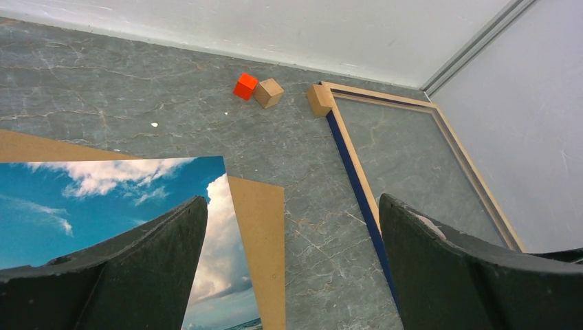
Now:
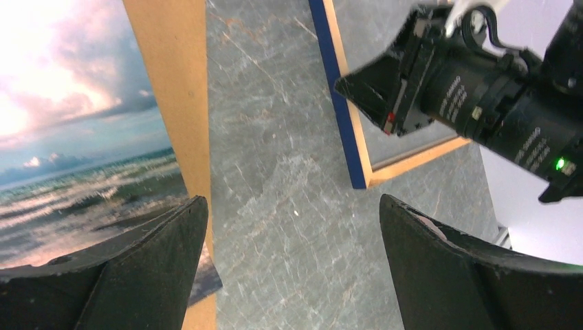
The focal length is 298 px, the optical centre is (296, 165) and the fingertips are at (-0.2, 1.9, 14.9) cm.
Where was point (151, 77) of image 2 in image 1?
[250, 267]
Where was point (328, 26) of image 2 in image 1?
[372, 214]
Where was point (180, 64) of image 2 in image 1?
[267, 255]
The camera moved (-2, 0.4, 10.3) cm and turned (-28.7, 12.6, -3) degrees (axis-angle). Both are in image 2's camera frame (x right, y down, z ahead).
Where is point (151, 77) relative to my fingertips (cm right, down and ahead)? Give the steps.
In image 1: (250, 267)
Lens distortion: small
Corrected for the turn = (250, 267) rotated by (28.7, -12.6, 3) degrees = (180, 110)
Shift in y = 110 − 77 = 33 px
Pixels from centre = 110 − 165 = -55 px
Depth = (focal length × move down − pixels from centre × move ahead) ÷ shift = (298 × 0.4 − (-55) × 10.3) ÷ 33 = (119.2 − (-566.5)) ÷ 33 = 685.7 ÷ 33 = 20.8 cm
Right of the camera = (x − centre x) × depth ÷ focal length = (151 − 296) × 20.8 ÷ 298 = -10.1 cm
Down from the camera = (y − centre y) × depth ÷ focal length = (77 − 165) × 20.8 ÷ 298 = -6.1 cm
Offset = (right, down, depth) − fingertips = (-10.1, -6.1, 20.8) − (-0.2, 1.9, 14.9) = (-9.9, -8.0, 5.9) cm
Would the fingertips close on that exact spot? no
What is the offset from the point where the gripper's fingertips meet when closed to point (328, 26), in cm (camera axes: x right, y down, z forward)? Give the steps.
In image 1: (372, 214)
Lens distortion: small
Corrected for the turn = (372, 214) rotated by (28.7, -12.6, 3) degrees = (307, 63)
Shift in y = 63 − 26 = 37 px
Pixels from centre = 63 − 165 = -102 px
Depth = (focal length × move down − pixels from centre × move ahead) ÷ shift = (298 × 0.4 − (-102) × 10.3) ÷ 37 = (119.2 − (-1050.6)) ÷ 37 = 1169.8 ÷ 37 = 31.6 cm
Right of the camera ≈ 3.5 cm
Down from the camera ≈ -14.9 cm
Offset = (right, down, depth) − fingertips = (3.5, -14.9, 31.6) − (-0.2, 1.9, 14.9) = (3.7, -16.8, 16.7) cm
Would the fingertips close on that exact spot? no
